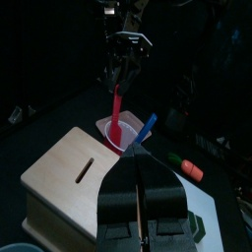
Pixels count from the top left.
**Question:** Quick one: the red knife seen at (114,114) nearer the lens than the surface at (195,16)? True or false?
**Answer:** True.

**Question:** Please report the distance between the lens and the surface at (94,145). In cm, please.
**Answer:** 32.9 cm.

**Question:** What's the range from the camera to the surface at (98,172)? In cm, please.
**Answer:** 28.6 cm.

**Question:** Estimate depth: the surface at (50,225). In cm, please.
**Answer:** 25.5 cm.

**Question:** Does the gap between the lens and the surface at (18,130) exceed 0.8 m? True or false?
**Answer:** False.

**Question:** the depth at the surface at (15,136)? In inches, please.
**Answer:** 16.1 in.

